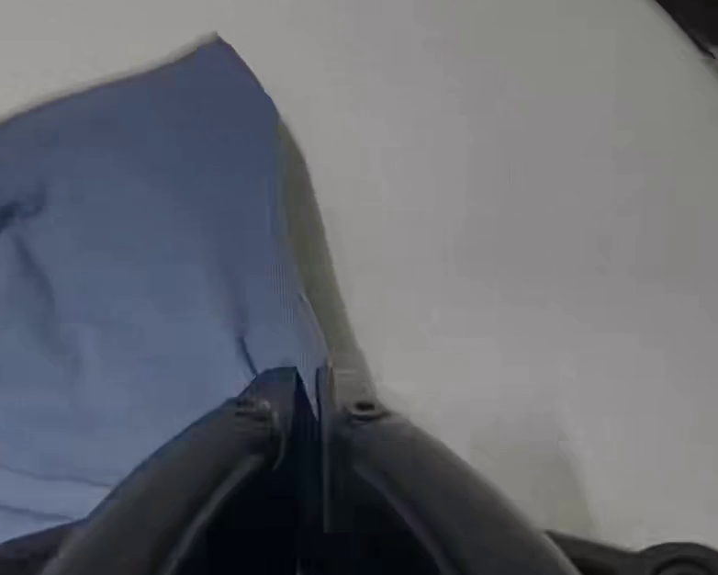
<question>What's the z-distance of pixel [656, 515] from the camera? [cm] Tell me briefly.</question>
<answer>17 centimetres or so.</answer>
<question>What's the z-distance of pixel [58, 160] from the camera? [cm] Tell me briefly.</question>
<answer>19 centimetres or so.</answer>
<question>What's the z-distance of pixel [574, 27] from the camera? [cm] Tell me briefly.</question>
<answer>27 centimetres or so.</answer>
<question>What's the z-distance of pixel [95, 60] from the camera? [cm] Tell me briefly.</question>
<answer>24 centimetres or so.</answer>
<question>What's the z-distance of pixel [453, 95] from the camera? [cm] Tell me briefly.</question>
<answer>24 centimetres or so.</answer>
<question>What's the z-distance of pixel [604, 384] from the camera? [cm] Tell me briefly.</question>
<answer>19 centimetres or so.</answer>
